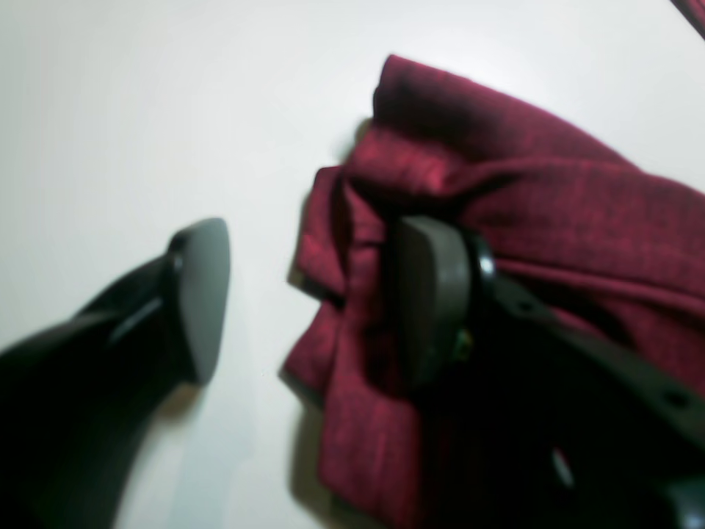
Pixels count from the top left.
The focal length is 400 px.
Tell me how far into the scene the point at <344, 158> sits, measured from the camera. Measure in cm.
13.8
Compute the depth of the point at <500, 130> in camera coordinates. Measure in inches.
4.6
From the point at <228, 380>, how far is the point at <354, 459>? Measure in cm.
4.7
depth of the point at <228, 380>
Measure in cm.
12.2
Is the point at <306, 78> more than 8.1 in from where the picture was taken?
no
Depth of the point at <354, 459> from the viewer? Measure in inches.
3.9
